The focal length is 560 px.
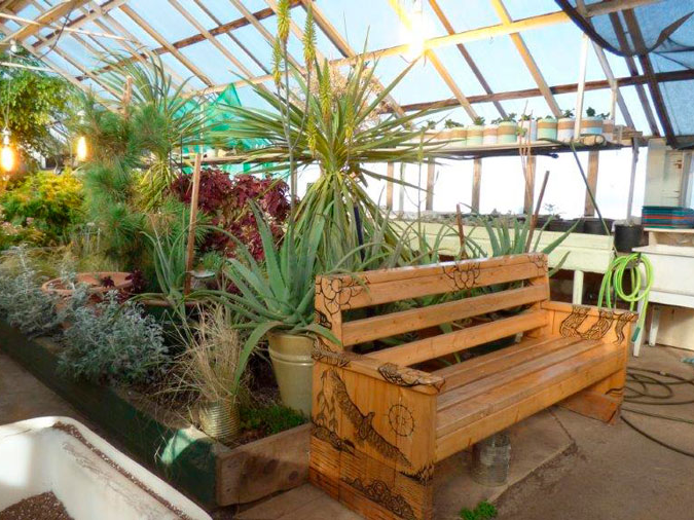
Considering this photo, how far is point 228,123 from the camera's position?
287 centimetres

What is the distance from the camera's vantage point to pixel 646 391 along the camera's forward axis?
11.8ft

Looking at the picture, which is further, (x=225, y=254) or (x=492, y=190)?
(x=492, y=190)

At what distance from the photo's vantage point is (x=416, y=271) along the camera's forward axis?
89.0 inches

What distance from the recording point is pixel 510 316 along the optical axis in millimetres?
3048

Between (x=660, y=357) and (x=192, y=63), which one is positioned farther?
(x=192, y=63)

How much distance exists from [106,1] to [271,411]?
911cm

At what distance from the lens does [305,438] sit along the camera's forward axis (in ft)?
6.81

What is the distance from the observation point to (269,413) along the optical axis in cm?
221

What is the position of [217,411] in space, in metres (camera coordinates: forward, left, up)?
(1.98, 0.46, -0.54)

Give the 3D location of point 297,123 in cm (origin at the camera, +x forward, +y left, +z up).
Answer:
(285, 25, 69)

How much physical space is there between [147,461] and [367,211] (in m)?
1.62

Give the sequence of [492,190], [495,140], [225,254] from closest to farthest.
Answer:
[225,254] < [495,140] < [492,190]

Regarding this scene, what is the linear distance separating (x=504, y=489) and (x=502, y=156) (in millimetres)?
4549

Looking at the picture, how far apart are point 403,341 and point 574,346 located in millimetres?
930

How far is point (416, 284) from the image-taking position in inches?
88.3

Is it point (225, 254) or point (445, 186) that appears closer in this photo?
point (225, 254)

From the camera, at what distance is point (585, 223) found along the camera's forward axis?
4.77 meters

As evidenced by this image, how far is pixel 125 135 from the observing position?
3.64m

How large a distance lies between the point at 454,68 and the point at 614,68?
1.88 meters

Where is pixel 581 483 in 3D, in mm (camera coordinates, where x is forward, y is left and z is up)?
(2379, -987, -942)

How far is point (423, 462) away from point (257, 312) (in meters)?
0.93

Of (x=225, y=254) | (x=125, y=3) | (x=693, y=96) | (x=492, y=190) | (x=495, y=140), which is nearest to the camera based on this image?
(x=225, y=254)
